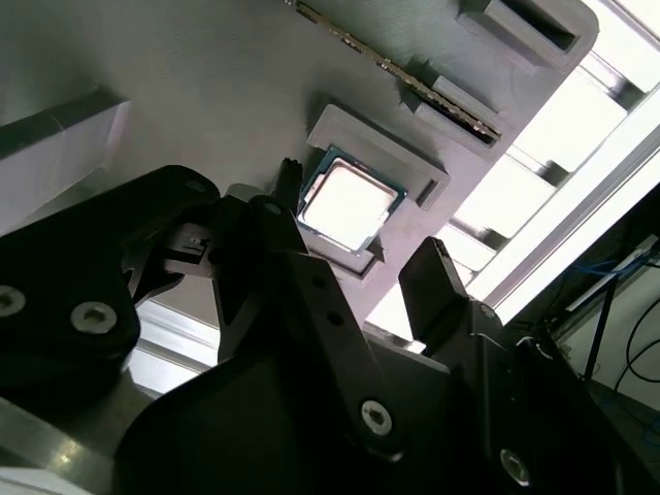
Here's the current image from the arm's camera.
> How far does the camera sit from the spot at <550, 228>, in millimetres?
196 mm.
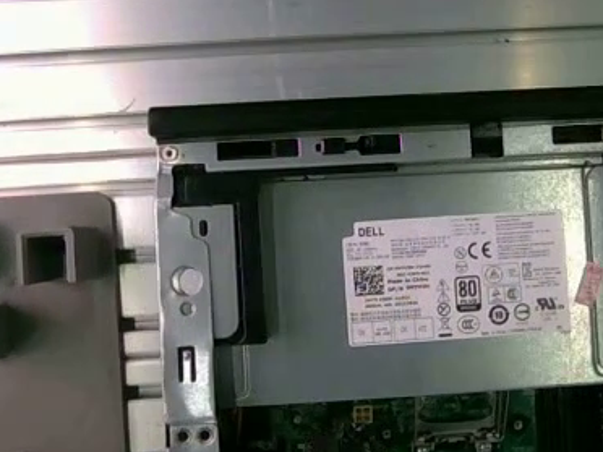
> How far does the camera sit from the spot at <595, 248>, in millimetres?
222 mm.
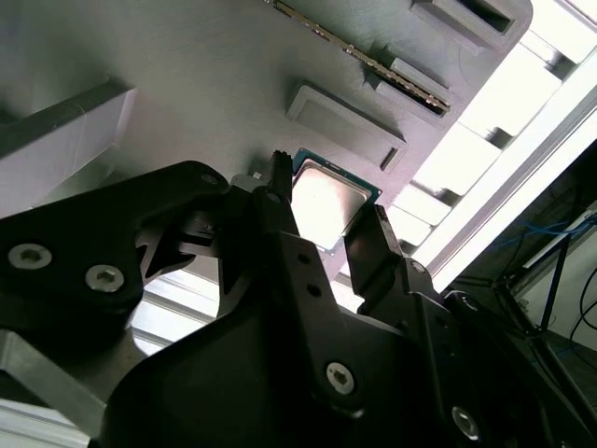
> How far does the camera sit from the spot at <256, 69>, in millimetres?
168 mm.
